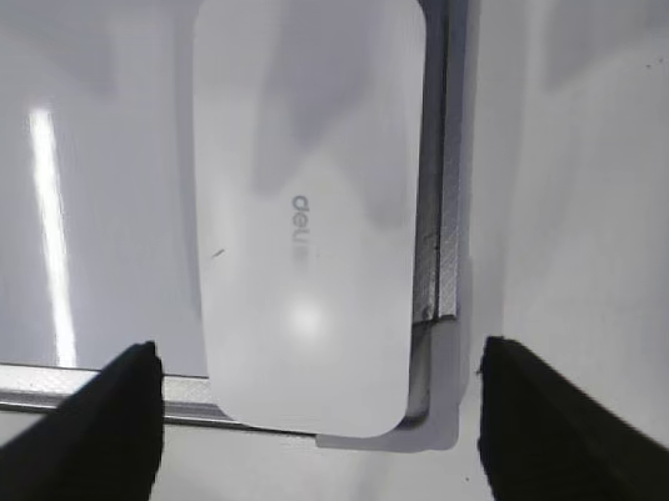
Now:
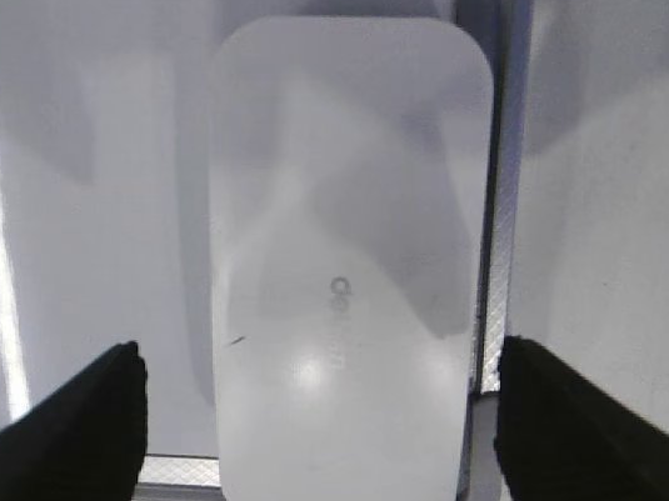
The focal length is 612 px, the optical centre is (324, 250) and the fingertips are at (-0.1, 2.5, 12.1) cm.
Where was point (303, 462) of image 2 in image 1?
[276, 364]
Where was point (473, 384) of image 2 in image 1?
[430, 309]
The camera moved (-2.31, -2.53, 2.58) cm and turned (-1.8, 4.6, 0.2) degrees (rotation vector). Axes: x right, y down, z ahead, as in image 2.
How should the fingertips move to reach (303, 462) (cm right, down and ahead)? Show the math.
Match in image 1: (276, 364)
Lens distortion: small
Without the rotation = (276, 364) rotated by (1.8, -4.6, -0.2) degrees = (227, 345)
Parallax in y = 345 − 462 = -117 px
Pixels from centre = 345 − 250 = 95 px
Depth = (focal length × move down − pixels from centre × move ahead) / parallax = (612 × (-2.53) − 95 × 2.58) / (-117) = (-1548.36 − 245.1) / (-117) = -1793.46 / (-117) = 15.3 cm
Right of the camera = (x − centre x) × depth / focal length = (303 − 324) × 15.3 / 612 = -0.5 cm
Down from the camera = (y − centre y) × depth / focal length = (462 − 250) × 15.3 / 612 = 5.3 cm
From the fingertips = (right, down, depth) − fingertips = (-0.5, 5.3, 15.3) − (-0.1, 2.5, 12.1) = (-0.4, 2.8, 3.2) cm
Between the fingers? no
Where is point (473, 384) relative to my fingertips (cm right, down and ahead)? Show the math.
Match in image 1: (430, 309)
Lens distortion: small
Without the rotation = (430, 309) rotated by (1.8, -4.6, -0.2) degrees = (380, 289)
Parallax in y = 289 − 384 = -95 px
Pixels from centre = 289 − 250 = 39 px
Depth = (focal length × move down − pixels from centre × move ahead) / parallax = (612 × (-2.53) − 39 × 2.58) / (-95) = (-1548.36 − 100.62) / (-95) = -1648.98 / (-95) = 17.4 cm
Right of the camera = (x − centre x) × depth / focal length = (473 − 324) × 17.4 / 612 = 4.2 cm
Down from the camera = (y − centre y) × depth / focal length = (384 − 250) × 17.4 / 612 = 3.8 cm
From the fingertips = (right, down, depth) − fingertips = (4.2, 3.8, 17.4) − (-0.1, 2.5, 12.1) = (4.3, 1.3, 5.3) cm
Between the fingers? no
